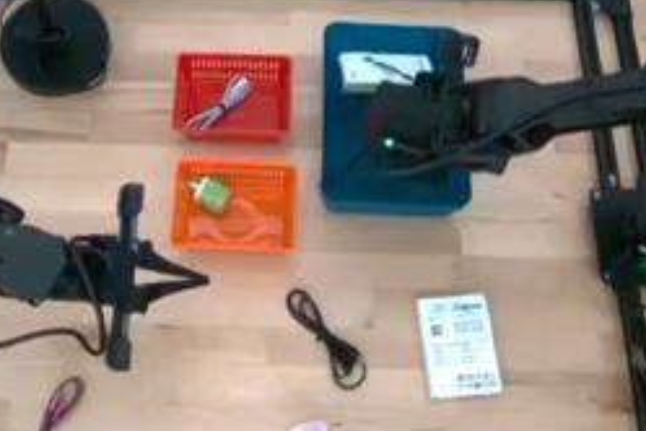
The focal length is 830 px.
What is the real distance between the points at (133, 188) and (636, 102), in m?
0.47
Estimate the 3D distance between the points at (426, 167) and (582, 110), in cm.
26.5
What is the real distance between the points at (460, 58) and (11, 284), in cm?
53.9
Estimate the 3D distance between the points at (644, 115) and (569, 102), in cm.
6.5
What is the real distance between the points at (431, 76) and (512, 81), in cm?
17.0
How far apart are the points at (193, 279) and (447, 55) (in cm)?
37.7
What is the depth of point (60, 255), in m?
0.80
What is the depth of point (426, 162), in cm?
98.3
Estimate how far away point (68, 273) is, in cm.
79.2
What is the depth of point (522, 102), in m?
0.79
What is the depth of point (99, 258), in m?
0.76
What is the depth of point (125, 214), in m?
0.81
